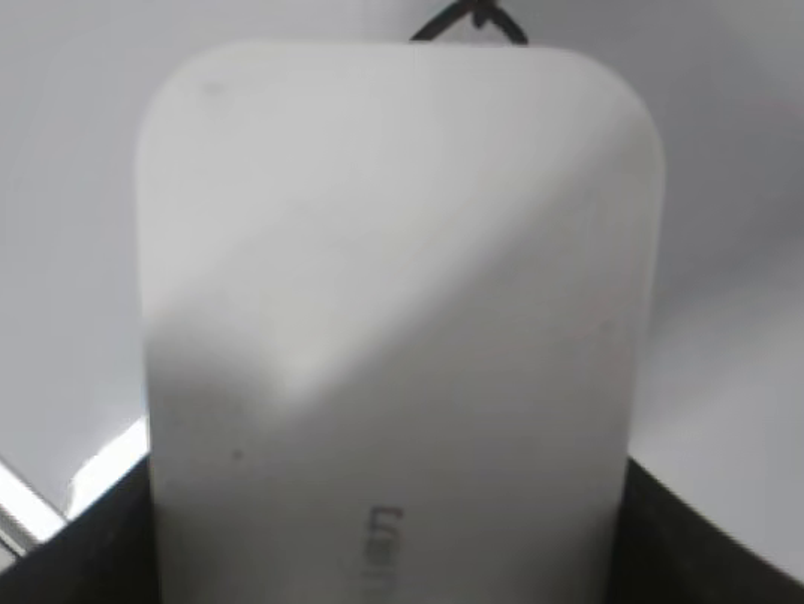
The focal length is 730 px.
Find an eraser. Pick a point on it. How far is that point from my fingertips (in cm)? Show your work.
Where the fingertips would meet: at (378, 486), depth ≈ 12.1 cm
Eraser: at (397, 361), depth ≈ 8.6 cm
Ahead = object depth - fingertip depth = 8.6 - 12.1 = -3.5 cm
Right of the fingertips ≈ 0.3 cm
Down from the fingertips ≈ -2.2 cm
Total distance = √(ahead² + right² + down²) = √((-3.5)² + 0.3² + (-2.2)²) = 4.1 cm
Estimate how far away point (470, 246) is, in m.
0.08
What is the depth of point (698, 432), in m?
0.21
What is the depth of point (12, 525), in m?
0.25
